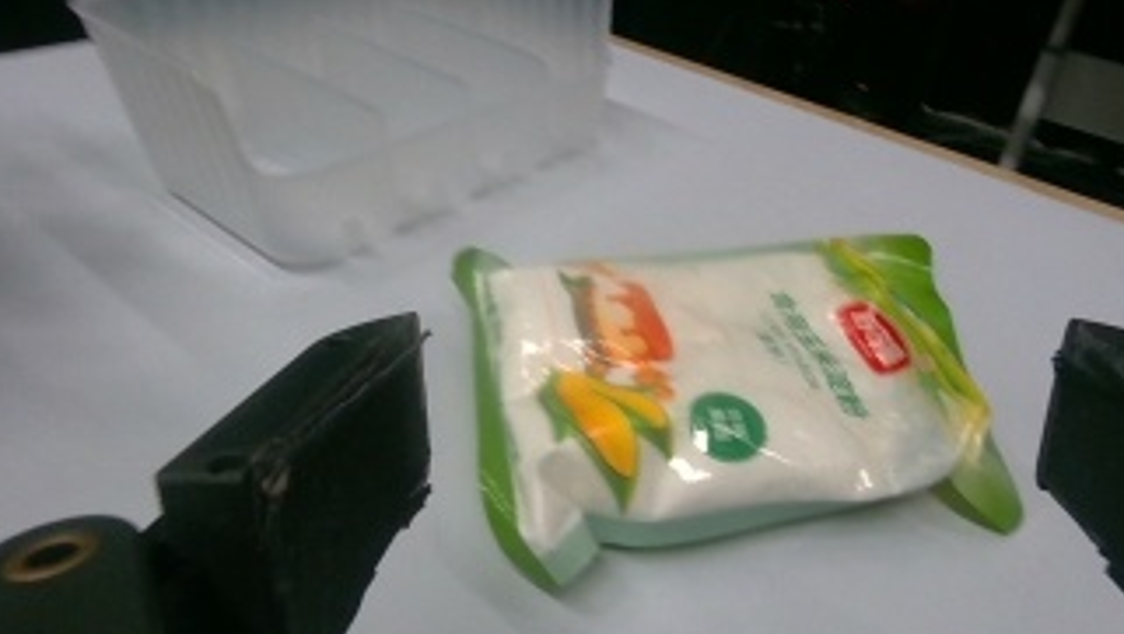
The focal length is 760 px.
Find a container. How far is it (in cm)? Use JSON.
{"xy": [334, 43], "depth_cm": 41.5}
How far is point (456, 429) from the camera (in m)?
0.276
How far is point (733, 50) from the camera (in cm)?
168.7
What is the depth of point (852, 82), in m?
2.240
